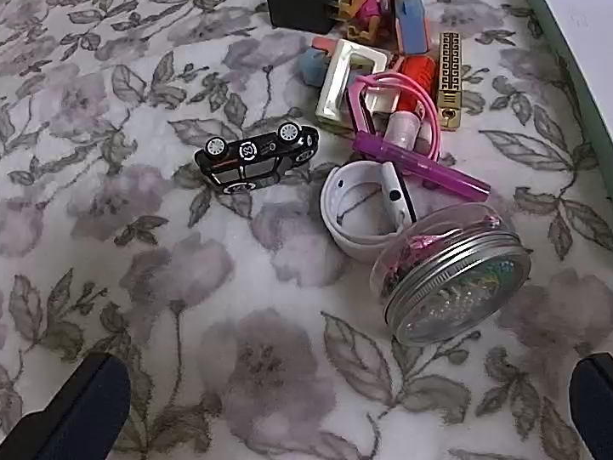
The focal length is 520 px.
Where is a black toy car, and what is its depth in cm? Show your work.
Position in the image: (258, 156)
Edges: (199, 172), (317, 145)
Span in the image = √((317 - 199)² + (172 - 145)²) = 121 px
Physical span ≈ 7.0 cm
Depth = focal length · physical span / span in the image = 520 · 7.0 / 121 = 30.1 cm
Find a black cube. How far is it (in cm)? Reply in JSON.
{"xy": [300, 0], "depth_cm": 37.8}
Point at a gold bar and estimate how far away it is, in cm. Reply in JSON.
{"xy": [449, 79], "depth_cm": 32.5}
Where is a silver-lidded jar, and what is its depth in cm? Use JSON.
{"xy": [456, 283], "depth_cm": 20.8}
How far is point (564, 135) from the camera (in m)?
0.314
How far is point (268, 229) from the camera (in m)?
0.294
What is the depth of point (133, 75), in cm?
38.6
